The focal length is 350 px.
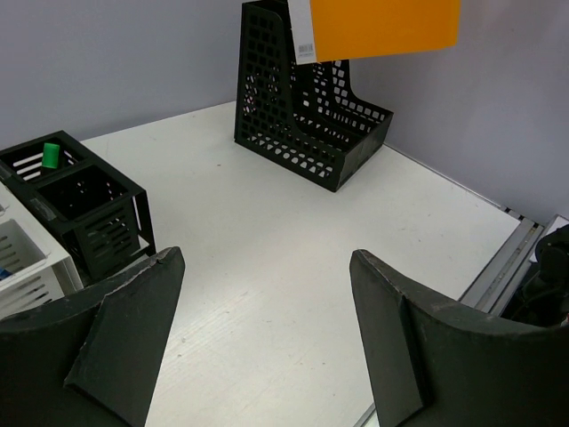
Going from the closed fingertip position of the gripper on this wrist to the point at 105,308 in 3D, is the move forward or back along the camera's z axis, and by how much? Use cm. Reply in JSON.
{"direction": "back", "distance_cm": 6.3}

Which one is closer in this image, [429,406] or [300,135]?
[429,406]

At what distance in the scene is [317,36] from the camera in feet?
1.782

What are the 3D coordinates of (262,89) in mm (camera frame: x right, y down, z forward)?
(-29, -244, 666)

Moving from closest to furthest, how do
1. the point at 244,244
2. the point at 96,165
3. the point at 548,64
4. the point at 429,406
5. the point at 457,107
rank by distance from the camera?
the point at 429,406
the point at 96,165
the point at 244,244
the point at 548,64
the point at 457,107

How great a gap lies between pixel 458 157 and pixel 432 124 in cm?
9.8

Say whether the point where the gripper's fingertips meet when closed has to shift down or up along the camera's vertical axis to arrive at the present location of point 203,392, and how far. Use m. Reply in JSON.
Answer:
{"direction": "down", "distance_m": 0.179}

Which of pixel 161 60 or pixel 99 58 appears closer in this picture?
pixel 99 58

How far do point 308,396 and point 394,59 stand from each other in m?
0.760

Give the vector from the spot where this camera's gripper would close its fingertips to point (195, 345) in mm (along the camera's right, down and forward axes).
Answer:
(-96, 140, 275)

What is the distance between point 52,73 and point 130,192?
1.239 feet

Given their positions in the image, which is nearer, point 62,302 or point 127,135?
point 62,302

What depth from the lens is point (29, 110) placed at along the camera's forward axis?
626 millimetres

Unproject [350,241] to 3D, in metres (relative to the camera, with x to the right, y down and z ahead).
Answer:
(0.124, 0.042, 0.592)

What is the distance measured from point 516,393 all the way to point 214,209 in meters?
0.576

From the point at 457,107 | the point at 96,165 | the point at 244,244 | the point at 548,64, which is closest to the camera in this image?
the point at 96,165

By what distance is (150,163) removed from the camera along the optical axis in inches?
26.68

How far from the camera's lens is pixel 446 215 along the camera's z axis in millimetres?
681

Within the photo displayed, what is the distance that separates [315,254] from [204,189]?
9.31 inches

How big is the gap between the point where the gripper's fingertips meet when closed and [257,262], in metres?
0.387

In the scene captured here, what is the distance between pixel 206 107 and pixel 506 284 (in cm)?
75.8

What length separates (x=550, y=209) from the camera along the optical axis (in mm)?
720

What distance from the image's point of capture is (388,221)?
2.118 feet

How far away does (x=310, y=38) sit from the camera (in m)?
0.547

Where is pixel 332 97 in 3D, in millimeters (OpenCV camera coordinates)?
(128, -276, 806)

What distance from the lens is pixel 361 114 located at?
2.643ft

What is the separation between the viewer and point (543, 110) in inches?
26.13
